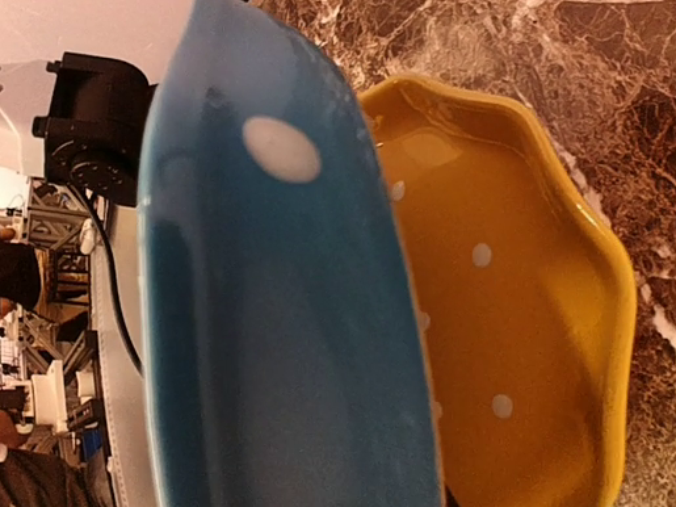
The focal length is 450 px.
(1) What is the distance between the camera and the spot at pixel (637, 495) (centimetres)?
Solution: 12cm
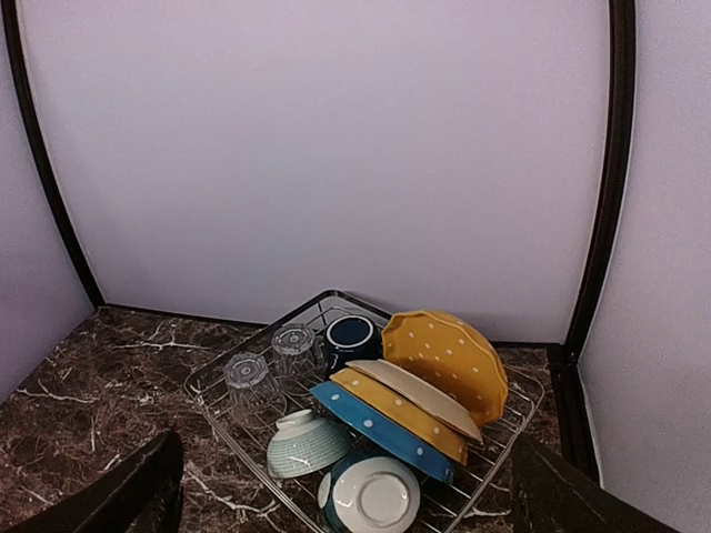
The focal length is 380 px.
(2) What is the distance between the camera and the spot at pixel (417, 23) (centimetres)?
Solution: 44cm
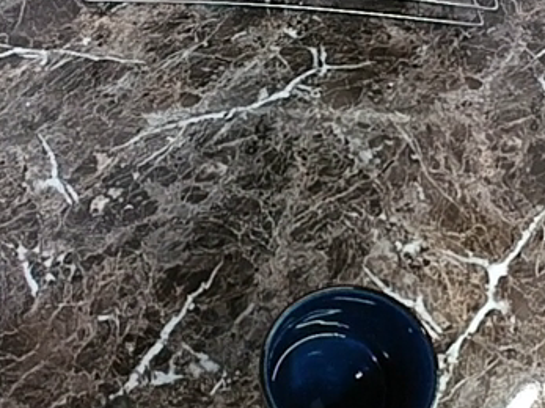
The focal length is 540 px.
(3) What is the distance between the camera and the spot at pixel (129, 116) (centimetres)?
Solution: 41cm
